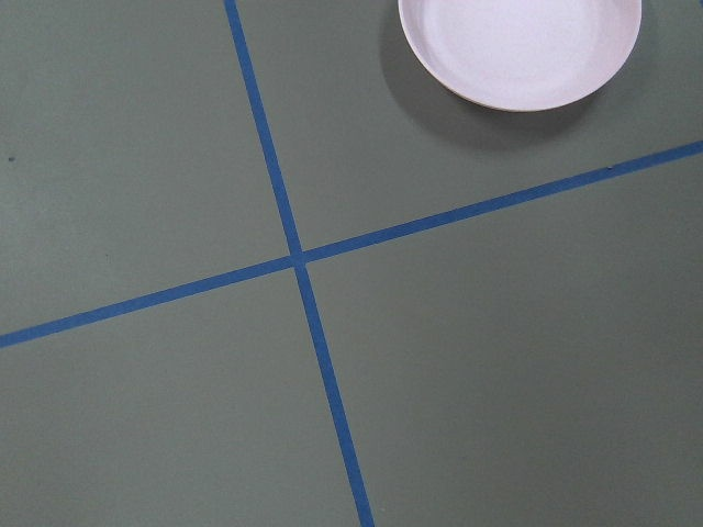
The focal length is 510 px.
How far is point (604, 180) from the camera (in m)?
0.416
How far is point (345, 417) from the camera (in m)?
0.395
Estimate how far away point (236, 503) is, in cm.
38.9
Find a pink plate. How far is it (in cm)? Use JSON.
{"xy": [516, 55], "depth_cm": 43.1}
